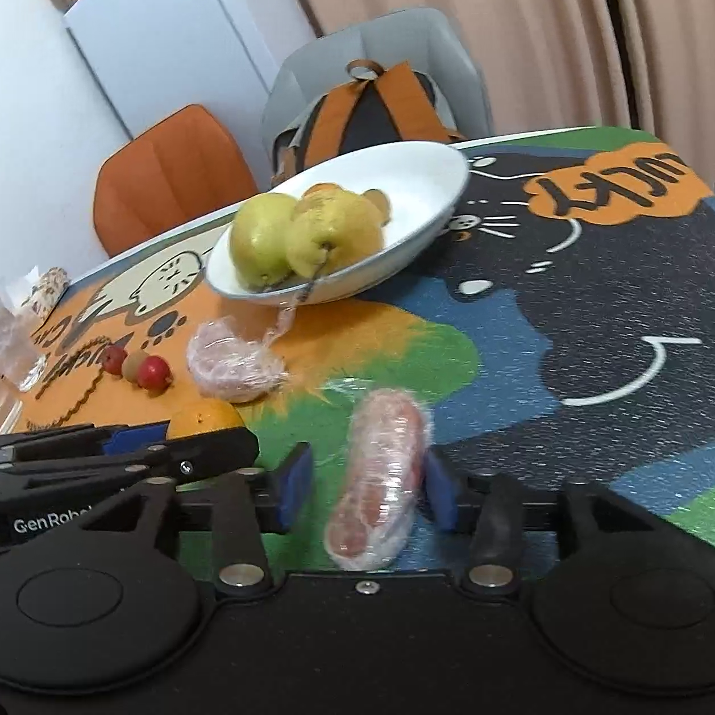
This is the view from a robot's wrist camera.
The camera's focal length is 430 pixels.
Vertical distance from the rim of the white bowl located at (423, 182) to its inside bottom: 3 cm
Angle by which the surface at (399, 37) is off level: 58°
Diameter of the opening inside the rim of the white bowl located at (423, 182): 19 cm
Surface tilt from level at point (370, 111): 34°
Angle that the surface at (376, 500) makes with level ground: 15°
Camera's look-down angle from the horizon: 41°
